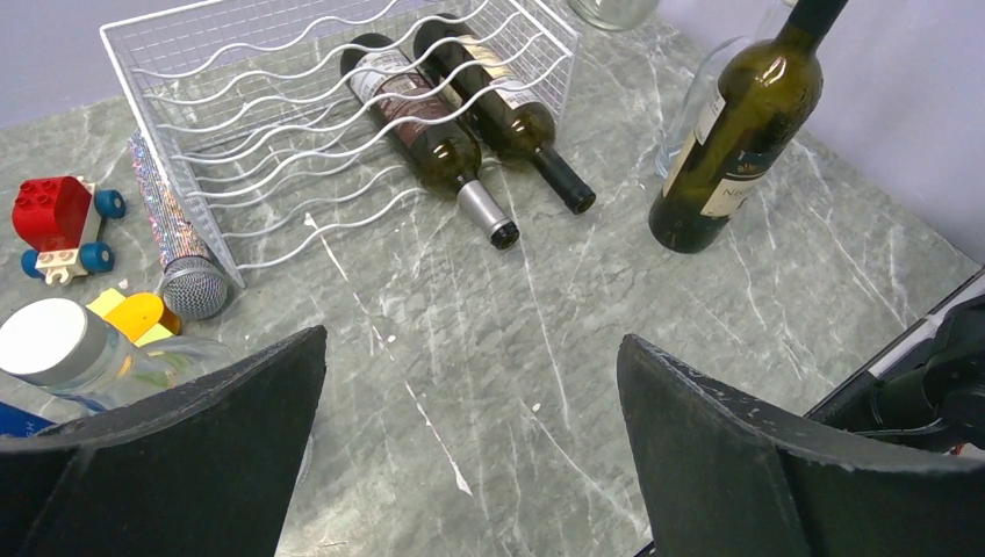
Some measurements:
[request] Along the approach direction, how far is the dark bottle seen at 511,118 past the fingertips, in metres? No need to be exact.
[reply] 0.37 metres
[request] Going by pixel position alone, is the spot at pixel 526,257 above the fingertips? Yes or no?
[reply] yes
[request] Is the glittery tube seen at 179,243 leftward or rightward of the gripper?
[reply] left
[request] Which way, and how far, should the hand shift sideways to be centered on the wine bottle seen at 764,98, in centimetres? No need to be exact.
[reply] 21 centimetres right
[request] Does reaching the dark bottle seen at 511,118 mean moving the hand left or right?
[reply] right
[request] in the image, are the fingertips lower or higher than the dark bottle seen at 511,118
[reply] lower
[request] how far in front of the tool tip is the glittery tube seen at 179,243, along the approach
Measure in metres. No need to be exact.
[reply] 0.22 metres
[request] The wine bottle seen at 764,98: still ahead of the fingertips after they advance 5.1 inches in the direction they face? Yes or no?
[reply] yes
